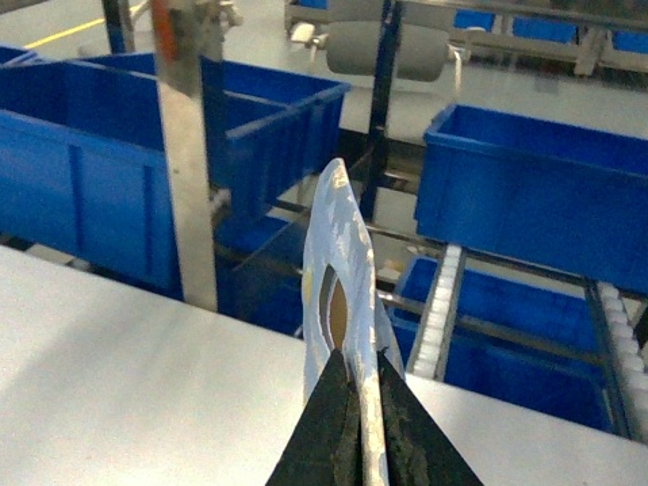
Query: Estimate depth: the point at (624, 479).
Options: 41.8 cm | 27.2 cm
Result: 41.8 cm
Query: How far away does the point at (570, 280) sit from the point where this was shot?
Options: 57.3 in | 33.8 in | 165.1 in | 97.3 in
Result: 33.8 in
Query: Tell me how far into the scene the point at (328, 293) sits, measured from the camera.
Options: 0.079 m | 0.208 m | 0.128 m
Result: 0.128 m
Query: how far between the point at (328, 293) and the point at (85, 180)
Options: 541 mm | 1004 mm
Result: 541 mm
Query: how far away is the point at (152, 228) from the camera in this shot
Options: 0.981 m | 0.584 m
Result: 0.584 m
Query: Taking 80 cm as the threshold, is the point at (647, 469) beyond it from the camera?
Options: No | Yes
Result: No
